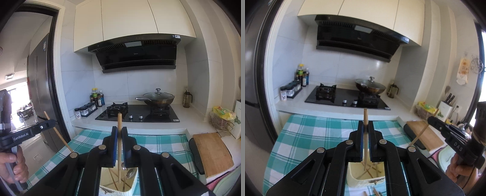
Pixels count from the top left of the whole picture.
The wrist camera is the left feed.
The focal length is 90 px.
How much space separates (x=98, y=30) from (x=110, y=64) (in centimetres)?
43.0

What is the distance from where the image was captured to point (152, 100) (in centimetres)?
70.8

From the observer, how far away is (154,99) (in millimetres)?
702

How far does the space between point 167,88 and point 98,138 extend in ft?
3.02

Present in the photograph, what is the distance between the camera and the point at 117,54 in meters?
0.88

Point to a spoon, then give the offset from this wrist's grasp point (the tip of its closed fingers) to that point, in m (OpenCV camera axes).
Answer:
(131, 172), offset (0.042, 0.213, 0.139)

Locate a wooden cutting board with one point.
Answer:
[212, 152]

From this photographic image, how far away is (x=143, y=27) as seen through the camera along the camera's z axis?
55.1cm

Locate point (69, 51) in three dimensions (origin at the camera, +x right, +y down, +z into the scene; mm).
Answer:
(-514, -543, 744)

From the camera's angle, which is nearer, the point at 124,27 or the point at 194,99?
the point at 124,27

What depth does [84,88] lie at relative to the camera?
40.86 inches

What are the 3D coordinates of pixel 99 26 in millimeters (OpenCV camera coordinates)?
(-187, -756, 644)

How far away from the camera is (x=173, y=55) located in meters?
0.72

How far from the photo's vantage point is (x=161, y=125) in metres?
0.61

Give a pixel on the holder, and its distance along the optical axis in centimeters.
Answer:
[134,183], 20.8 centimeters

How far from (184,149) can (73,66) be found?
1185 mm

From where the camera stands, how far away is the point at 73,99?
2.882 ft

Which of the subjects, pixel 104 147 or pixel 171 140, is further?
pixel 171 140

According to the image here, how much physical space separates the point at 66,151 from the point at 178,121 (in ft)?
2.78

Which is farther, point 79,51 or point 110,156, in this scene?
point 79,51
